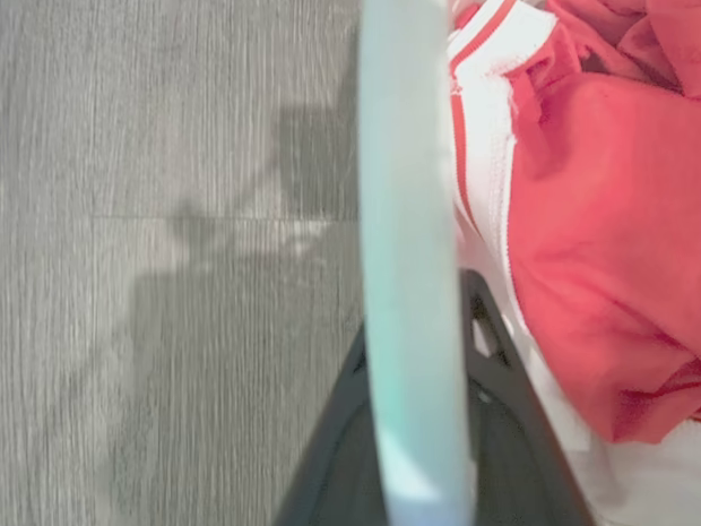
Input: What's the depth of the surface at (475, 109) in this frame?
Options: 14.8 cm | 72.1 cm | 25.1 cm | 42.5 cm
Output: 14.8 cm
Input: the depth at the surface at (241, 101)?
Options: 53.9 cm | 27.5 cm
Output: 27.5 cm
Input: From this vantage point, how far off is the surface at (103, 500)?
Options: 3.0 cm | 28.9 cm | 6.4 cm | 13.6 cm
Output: 28.9 cm
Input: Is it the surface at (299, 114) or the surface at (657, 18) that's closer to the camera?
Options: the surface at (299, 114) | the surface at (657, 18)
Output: the surface at (657, 18)
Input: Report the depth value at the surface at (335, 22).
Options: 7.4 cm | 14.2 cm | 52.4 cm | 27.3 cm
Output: 27.3 cm
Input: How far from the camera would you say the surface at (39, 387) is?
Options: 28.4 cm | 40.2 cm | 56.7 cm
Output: 28.4 cm
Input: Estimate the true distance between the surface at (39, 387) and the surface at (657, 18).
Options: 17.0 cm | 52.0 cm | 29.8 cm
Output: 29.8 cm
